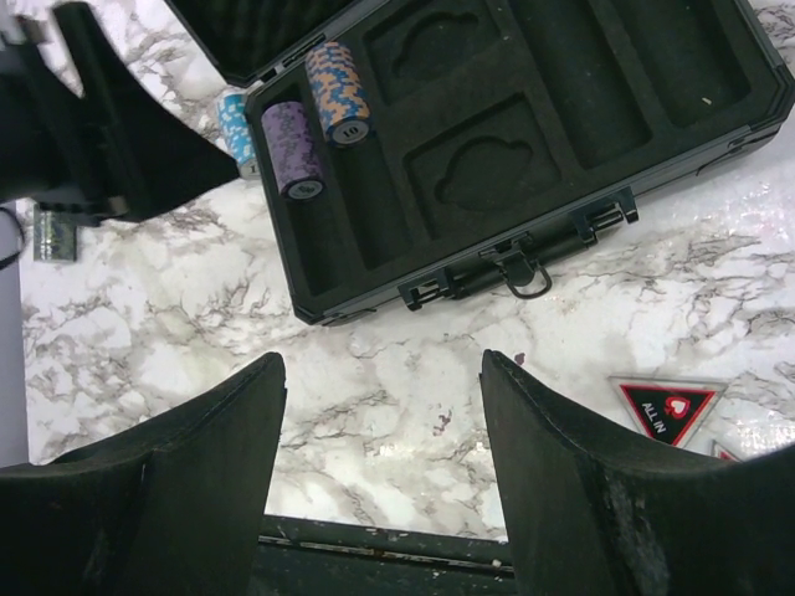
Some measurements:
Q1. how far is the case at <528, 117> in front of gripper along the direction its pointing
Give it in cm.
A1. about 21.1 cm

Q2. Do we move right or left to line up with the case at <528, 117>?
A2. right

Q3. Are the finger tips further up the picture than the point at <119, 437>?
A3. yes

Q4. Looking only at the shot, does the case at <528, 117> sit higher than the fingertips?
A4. yes

